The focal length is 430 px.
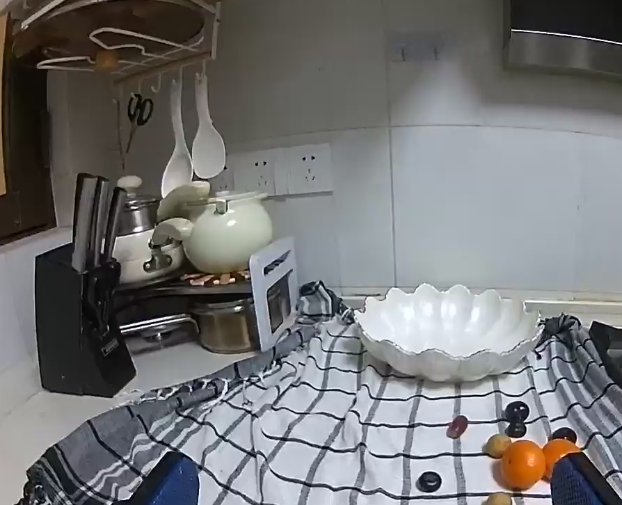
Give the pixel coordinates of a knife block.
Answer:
[84, 326]

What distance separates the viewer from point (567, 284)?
0.682 m

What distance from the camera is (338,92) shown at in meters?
0.732

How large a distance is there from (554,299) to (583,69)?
42.1cm

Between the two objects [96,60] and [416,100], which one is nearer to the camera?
[96,60]

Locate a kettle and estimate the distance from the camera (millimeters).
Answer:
(228, 229), 676 millimeters

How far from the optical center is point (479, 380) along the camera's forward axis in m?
0.524

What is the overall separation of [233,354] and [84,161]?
48.7cm

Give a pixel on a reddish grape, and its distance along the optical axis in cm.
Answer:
(457, 425), 41.9 cm

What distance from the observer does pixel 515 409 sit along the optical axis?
41.9 centimetres

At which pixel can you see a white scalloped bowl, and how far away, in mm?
(449, 333), 673 mm

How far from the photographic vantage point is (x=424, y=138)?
70.7 cm

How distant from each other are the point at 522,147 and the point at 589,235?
0.661 feet

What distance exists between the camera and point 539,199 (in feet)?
2.191

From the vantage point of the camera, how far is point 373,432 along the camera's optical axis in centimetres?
44.7

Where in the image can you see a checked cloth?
(310, 487)

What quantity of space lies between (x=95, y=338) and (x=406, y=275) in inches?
21.37

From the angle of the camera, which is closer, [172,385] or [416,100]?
[172,385]

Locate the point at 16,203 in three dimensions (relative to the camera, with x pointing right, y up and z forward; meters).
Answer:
(-0.568, 0.122, 0.681)

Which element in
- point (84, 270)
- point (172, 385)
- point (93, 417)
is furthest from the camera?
point (172, 385)

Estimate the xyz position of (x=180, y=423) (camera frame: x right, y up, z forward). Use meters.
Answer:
(-0.172, -0.209, 0.497)

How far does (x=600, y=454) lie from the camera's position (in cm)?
31.9
